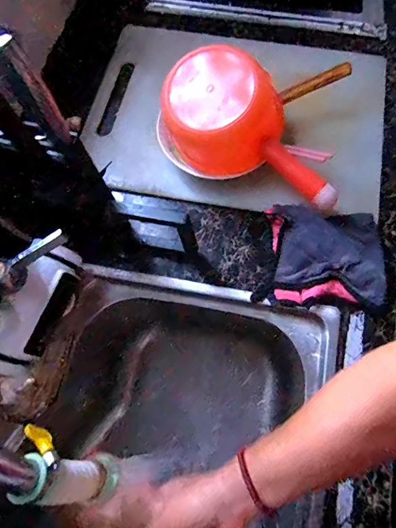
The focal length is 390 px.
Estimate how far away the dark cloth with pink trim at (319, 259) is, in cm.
56.0
